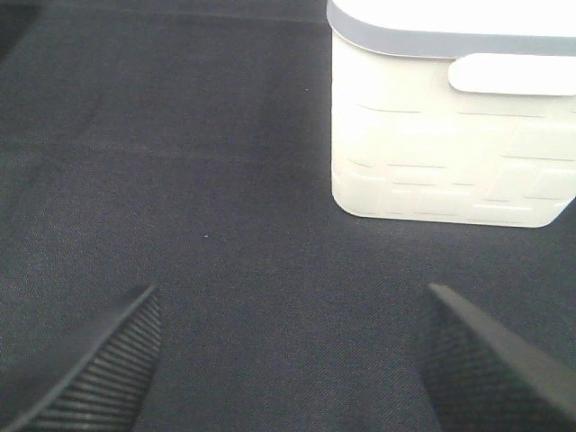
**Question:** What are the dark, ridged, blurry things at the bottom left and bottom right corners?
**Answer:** The gripper's fingers

**Question:** I need to know: is point column 504, row 30 over 10cm from the camera? Reply YES or NO.
**Answer:** YES

**Question:** What's the camera's distance to the white bin at column 450, row 136? No need to be exact.
**Answer:** 35cm

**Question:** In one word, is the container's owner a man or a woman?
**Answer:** Unknown

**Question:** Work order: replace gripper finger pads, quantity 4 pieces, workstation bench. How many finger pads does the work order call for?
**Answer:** 4 pieces

**Question:** For this image, determine the depth of point column 436, row 135. No need to be exact.
**Answer:** 35cm

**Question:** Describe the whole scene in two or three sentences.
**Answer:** A white plastic container with a grey rim and a woven-look pattern sits on a dark, fabric-like surface, partly cut off at the top right. Two dark, ridged gripper fingers reach in from the bottom corners, with nothing between them. The rest of the surface is mostly bare, with a few faint creases and specks.

